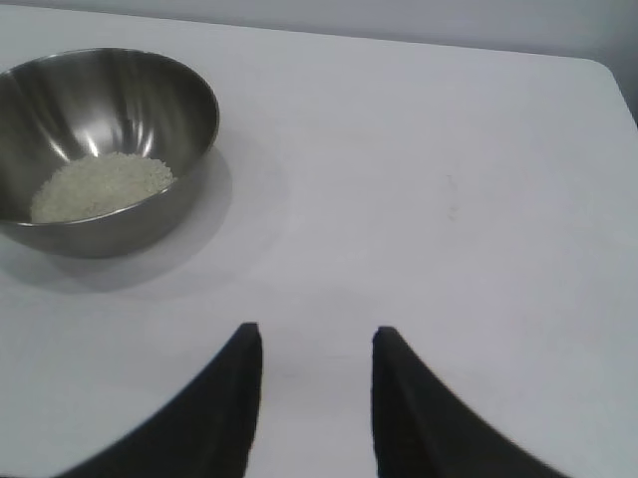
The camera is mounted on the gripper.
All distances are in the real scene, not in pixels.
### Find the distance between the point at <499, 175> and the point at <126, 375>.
0.317 m

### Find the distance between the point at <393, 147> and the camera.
0.446 m

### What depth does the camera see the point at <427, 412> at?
0.084 m

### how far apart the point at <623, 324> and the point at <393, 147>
0.218 m

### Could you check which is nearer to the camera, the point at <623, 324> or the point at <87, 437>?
the point at <87, 437>

